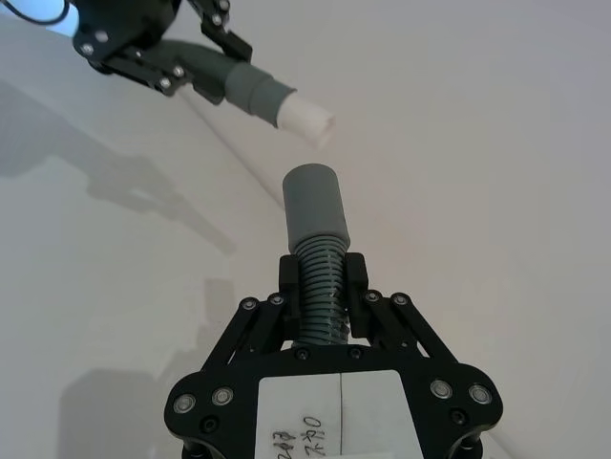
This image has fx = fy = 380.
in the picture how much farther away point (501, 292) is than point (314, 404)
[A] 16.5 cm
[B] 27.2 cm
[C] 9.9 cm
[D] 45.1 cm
B

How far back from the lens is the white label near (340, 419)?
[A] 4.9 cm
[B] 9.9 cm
B

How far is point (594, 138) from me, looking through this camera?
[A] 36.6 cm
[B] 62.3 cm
A

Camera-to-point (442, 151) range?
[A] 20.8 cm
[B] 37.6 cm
B

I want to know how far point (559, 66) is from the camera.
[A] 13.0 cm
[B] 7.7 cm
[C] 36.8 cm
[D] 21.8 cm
C

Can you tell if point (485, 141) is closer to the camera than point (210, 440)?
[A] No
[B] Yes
A

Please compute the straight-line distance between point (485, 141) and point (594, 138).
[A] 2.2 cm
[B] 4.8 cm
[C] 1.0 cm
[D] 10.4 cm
D

